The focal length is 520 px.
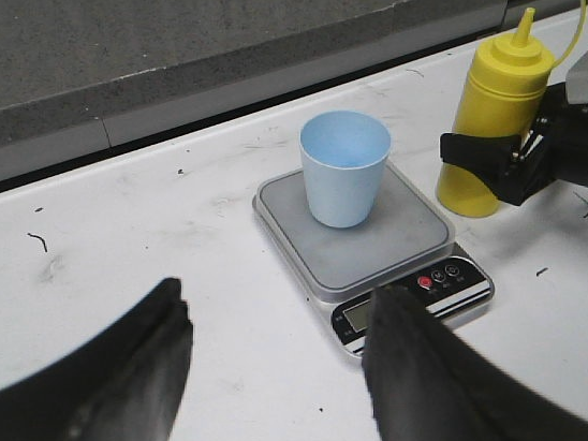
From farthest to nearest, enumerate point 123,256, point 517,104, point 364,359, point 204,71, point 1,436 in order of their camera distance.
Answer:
1. point 204,71
2. point 123,256
3. point 517,104
4. point 364,359
5. point 1,436

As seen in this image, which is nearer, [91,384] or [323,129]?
[91,384]

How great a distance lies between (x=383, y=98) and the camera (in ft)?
2.186

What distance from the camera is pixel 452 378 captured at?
8.2 centimetres

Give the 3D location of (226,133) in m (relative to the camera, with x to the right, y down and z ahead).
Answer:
(-0.079, -0.103, 0.618)

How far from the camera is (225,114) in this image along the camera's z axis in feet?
2.080

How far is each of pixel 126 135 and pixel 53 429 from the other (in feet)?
1.830

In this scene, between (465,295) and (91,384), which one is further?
(465,295)

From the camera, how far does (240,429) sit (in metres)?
0.385

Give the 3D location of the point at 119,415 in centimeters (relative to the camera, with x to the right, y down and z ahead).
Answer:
(-2.6, 2.9, 8.0)

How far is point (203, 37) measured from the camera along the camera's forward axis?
0.584 metres

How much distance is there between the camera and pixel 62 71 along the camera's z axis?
1.757 ft

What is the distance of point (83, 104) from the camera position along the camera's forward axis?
1.728ft

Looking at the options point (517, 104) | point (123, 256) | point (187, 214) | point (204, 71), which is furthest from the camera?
point (204, 71)

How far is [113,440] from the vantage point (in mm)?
78

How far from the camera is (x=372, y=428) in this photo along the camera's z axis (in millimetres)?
385

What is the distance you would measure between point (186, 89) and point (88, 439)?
21.26 inches

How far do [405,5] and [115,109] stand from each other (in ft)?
1.213

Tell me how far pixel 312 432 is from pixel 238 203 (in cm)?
24.0

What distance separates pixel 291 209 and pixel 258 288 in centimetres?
7.6

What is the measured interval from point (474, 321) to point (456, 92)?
0.341 m

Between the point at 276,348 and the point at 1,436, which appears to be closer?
the point at 1,436

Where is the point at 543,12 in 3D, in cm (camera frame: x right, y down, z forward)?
(38.0, -31.7, 80.1)
